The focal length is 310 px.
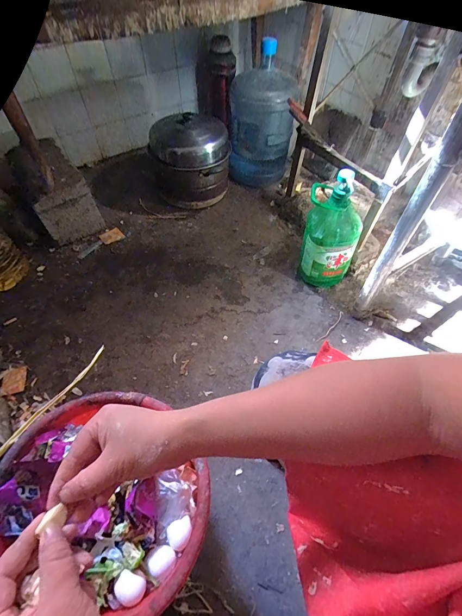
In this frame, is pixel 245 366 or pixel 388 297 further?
pixel 388 297

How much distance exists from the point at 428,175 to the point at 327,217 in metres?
0.29

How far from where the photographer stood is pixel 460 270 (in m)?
1.14

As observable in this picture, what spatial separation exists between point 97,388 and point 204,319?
0.37 metres

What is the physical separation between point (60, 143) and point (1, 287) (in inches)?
30.10

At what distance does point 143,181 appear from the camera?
1313 millimetres

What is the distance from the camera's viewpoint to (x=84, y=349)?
0.95m

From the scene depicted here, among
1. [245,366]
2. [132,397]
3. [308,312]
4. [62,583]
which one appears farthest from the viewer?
[308,312]

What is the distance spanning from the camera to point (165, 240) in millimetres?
1219

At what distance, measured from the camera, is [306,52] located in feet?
3.88

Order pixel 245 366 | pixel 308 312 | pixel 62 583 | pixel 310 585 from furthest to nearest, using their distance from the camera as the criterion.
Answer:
pixel 308 312
pixel 245 366
pixel 310 585
pixel 62 583

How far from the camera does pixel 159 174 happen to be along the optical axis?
1.24 meters

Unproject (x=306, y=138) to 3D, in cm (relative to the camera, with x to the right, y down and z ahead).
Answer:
(24.6, -54.9, 101.4)

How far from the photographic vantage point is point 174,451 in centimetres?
27.1

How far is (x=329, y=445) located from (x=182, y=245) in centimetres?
104.9

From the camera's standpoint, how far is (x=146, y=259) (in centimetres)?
115.5

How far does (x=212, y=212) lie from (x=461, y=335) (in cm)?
100.8

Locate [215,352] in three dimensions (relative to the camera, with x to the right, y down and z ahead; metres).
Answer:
(-0.047, 0.135, 0.942)

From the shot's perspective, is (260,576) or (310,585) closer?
(310,585)

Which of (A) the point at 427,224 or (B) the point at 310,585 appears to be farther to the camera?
(A) the point at 427,224

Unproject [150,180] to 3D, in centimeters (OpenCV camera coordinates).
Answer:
(-32.8, -52.4, 128.1)

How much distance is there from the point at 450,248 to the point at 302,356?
1002mm

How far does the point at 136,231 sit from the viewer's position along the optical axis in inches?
49.10
